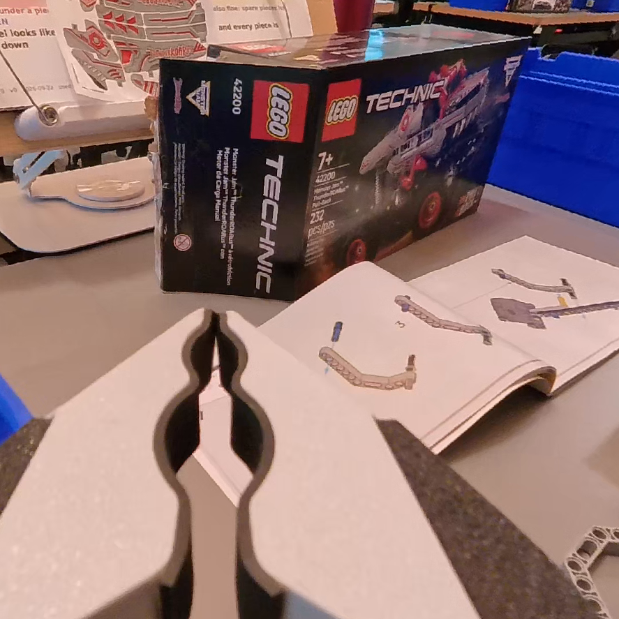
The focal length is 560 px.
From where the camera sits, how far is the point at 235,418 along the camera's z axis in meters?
0.104

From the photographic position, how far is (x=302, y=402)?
10.1 cm

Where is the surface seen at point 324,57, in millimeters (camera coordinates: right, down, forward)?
(2, -138, 340)

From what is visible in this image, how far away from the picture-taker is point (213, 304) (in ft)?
1.205

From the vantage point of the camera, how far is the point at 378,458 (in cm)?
9.0

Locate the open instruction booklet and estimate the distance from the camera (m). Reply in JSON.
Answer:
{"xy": [483, 336], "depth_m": 0.312}

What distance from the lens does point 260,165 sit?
0.339 metres

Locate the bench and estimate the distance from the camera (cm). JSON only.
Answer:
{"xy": [56, 330], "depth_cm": 32.0}

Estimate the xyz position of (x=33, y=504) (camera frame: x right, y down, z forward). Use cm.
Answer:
(-4.0, 2.8, 7.2)

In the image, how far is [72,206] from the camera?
47.9 centimetres

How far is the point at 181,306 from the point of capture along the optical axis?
1.185ft

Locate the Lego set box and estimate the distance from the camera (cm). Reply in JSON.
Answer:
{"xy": [309, 169], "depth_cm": 33.9}

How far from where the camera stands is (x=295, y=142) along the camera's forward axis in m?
0.333
